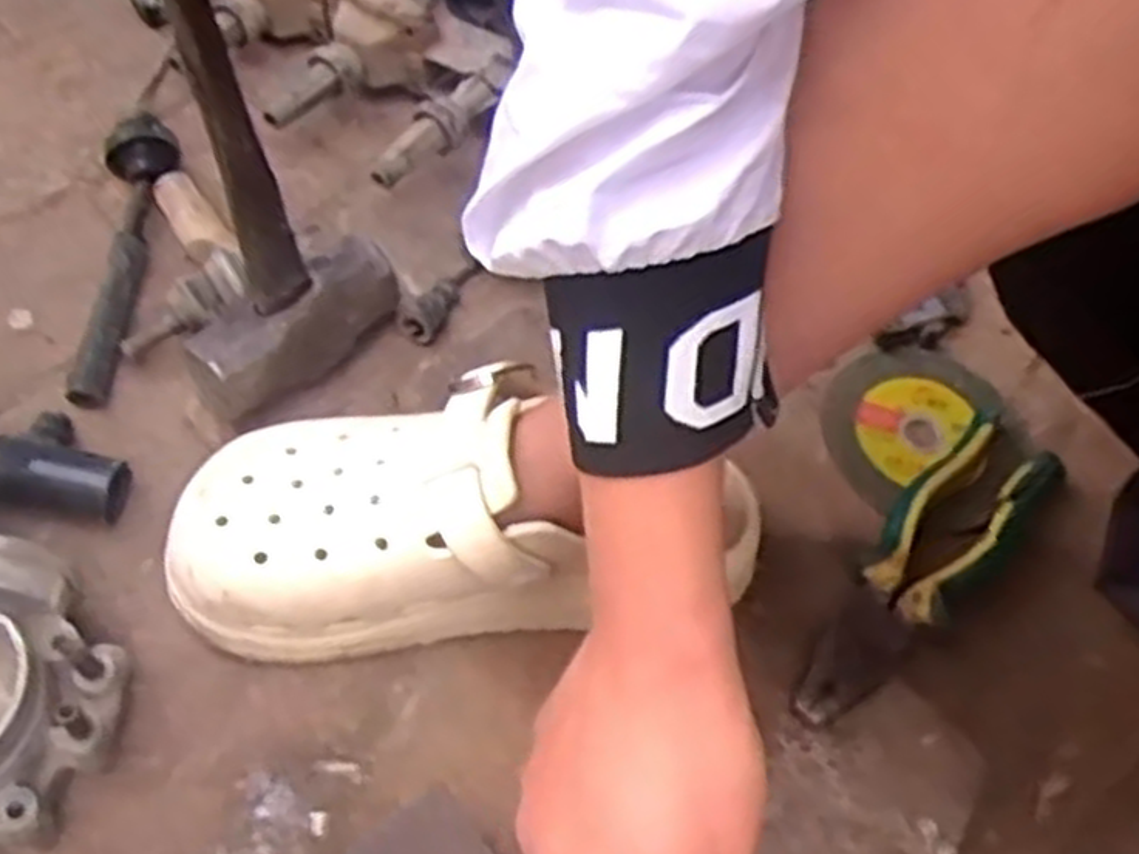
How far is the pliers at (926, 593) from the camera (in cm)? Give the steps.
Edge pixels: (1040, 451), (802, 723)
Physical span parallel to the image plane ~ 16.9 cm
Apparent span = sqrt((1040 - 802)**2 + (723 - 451)**2) = 361 px
Focal length ~ 1100 px
Distance = focal length * physical span / apparent span = 1100 * 16.9 / 361 = 51.5 cm
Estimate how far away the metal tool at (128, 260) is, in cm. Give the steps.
Edge pixels: (148, 112), (98, 409)
Physical span parallel to the image plane ~ 16.0 cm
Apparent span = sqrt((148 - 98)**2 + (409 - 112)**2) = 301 px
Distance = focal length * physical span / apparent span = 1100 * 16.0 / 301 = 58.5 cm
